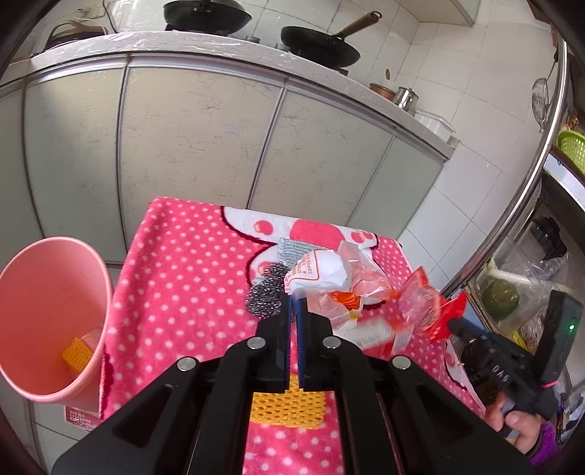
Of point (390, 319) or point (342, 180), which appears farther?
point (342, 180)

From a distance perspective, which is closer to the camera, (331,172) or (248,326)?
(248,326)

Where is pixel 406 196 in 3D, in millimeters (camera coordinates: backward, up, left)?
(-840, 184, -468)

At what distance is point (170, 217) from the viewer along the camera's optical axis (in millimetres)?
284

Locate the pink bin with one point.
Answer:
(48, 314)

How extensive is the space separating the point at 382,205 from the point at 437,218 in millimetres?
277

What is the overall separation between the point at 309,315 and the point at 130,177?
59.4cm

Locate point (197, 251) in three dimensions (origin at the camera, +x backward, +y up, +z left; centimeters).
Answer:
(-26.6, -1.3, 12.1)

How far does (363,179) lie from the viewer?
28.19 inches

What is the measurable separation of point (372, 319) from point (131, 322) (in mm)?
289

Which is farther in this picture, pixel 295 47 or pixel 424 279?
pixel 295 47

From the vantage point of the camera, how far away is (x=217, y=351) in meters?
0.187

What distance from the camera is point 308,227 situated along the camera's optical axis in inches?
14.97

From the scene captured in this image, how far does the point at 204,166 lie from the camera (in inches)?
20.54

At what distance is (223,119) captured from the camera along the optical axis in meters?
0.457

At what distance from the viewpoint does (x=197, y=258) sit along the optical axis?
259mm

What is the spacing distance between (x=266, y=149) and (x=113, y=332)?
1.725 ft

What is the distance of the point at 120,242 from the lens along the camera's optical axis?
22.11 inches
